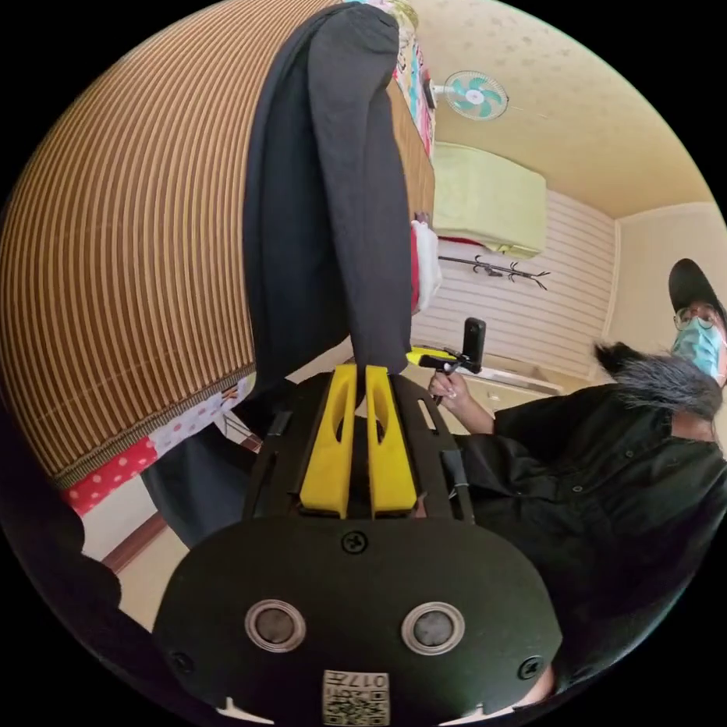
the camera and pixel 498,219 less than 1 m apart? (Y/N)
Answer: N
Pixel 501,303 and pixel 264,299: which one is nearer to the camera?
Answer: pixel 264,299
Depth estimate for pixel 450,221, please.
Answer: about 1.83 m
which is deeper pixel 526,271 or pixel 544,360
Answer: pixel 544,360
